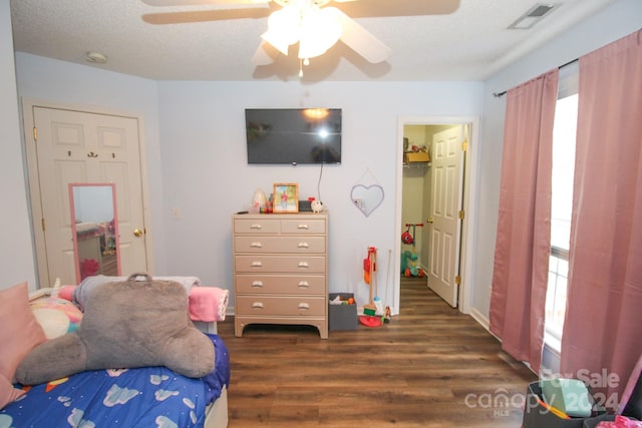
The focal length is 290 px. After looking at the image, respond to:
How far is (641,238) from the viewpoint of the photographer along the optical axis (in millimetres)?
1359

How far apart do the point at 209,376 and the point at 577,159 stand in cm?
238

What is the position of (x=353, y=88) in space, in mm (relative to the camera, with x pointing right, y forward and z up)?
(325, 2852, 1250)

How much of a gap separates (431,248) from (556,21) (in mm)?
2599

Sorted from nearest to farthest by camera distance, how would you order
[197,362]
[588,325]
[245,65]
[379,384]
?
[197,362] < [588,325] < [379,384] < [245,65]

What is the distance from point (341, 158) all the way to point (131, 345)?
224cm

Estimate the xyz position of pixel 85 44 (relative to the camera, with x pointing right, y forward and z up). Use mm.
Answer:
(-1717, 2088, 1238)

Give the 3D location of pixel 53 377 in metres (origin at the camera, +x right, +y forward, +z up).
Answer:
(-1.20, 1.28, -0.73)

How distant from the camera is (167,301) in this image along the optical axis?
150 centimetres

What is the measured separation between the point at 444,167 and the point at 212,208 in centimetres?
269

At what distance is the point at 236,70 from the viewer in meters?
2.59

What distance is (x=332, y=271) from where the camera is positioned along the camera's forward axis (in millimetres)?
3023

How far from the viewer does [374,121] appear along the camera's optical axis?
114 inches

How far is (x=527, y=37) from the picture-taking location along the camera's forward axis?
202 centimetres

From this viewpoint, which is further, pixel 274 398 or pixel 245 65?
pixel 245 65

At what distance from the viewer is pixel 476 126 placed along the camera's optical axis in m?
2.88

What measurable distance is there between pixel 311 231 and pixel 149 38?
1.87m

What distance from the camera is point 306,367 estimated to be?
2219 millimetres

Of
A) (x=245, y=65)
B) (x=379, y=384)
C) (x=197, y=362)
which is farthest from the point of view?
(x=245, y=65)

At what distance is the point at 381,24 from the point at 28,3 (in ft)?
6.75

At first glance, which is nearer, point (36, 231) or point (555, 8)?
point (555, 8)

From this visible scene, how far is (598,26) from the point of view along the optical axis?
1.66m
